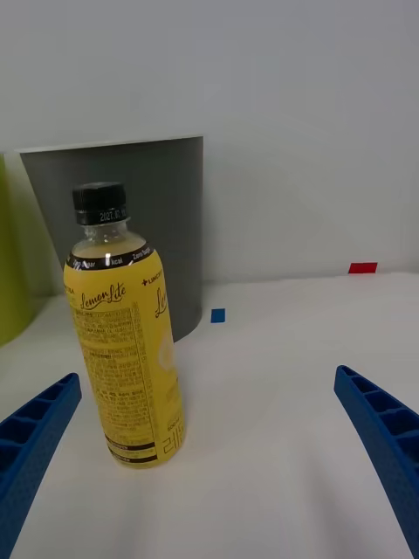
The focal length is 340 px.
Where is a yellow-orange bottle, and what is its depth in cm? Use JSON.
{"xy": [115, 292], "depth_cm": 19.8}
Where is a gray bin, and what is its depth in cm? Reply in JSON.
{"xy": [163, 190], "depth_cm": 33.6}
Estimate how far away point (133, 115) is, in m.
0.459
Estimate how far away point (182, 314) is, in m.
0.413
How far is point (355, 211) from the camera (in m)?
0.525
